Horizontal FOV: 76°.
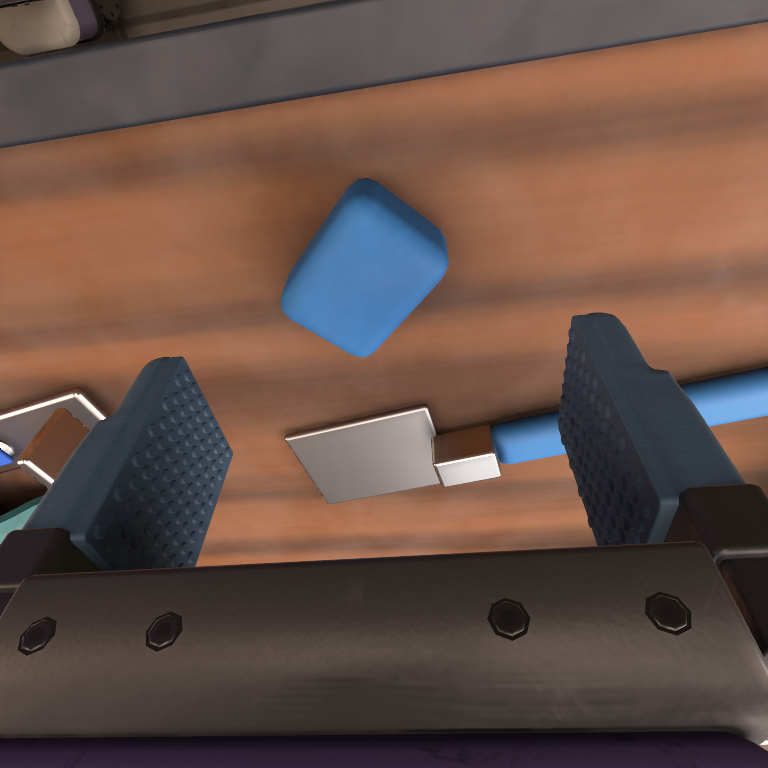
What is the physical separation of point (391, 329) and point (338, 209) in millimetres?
42

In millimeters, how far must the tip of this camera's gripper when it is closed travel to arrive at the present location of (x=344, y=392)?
86

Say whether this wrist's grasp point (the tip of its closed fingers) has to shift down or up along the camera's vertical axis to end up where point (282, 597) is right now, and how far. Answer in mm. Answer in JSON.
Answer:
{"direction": "down", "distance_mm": 25}

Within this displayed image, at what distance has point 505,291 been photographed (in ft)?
0.592

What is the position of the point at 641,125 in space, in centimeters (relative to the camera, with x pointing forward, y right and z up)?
(14.3, 7.5, 7.5)

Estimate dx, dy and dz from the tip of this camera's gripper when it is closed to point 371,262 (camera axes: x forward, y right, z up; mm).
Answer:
(15, -3, 38)

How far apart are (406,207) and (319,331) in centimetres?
4.8

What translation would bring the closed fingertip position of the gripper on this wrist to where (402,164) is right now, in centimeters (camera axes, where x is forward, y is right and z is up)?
(2.1, 0.7, 7.0)

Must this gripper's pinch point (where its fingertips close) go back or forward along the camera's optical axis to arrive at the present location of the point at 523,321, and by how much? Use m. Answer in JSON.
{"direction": "forward", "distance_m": 0.057}

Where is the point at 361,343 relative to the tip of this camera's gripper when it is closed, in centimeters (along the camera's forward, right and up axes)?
(3.4, -0.7, 1.6)

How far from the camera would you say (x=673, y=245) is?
0.167 metres

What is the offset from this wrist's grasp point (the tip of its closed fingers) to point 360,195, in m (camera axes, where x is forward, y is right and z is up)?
(0.008, -0.006, 0.056)

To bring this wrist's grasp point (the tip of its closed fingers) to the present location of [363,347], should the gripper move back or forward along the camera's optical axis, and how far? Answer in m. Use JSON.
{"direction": "forward", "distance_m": 0.036}

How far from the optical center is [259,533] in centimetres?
29.2

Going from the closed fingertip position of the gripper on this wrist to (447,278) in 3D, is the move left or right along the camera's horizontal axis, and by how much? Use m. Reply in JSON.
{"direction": "right", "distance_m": 0.024}

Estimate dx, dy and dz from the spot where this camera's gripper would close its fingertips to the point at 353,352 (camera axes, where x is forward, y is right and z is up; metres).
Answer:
(0.038, -0.009, 0.013)

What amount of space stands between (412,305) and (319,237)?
35mm

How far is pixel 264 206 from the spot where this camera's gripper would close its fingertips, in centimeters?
7.8

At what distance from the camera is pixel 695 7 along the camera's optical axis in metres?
0.121

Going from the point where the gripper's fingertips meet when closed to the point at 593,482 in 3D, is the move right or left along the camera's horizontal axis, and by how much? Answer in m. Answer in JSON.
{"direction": "right", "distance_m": 0.047}
